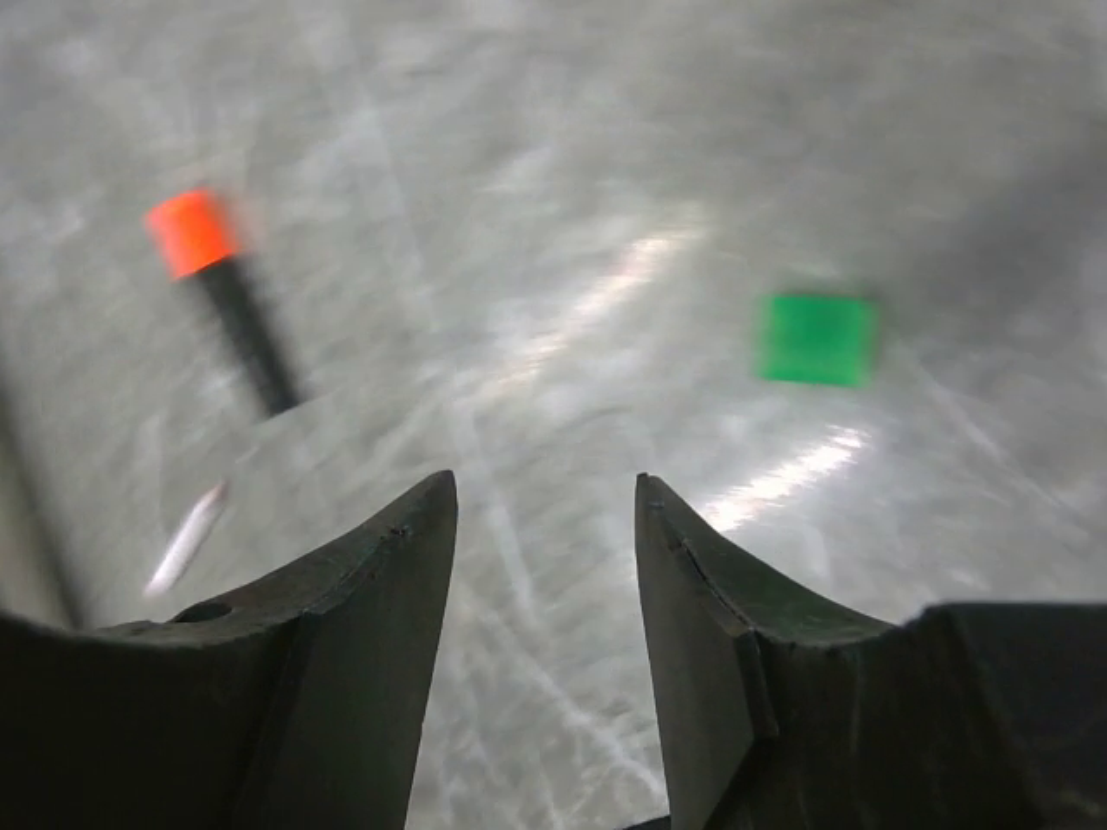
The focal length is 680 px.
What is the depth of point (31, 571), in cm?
44.9
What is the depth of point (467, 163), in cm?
24.9
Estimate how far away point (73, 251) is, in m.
0.366
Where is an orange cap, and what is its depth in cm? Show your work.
Pixel: (191, 229)
Edge pixels: (174, 197), (208, 265)
Apparent size = √((208 − 174)² + (265 − 197)²) = 76 px
Physical size ≈ 3.2 cm
Distance = focal length × physical size / apparent size = 680 × 3.2 / 76 = 28.6 cm
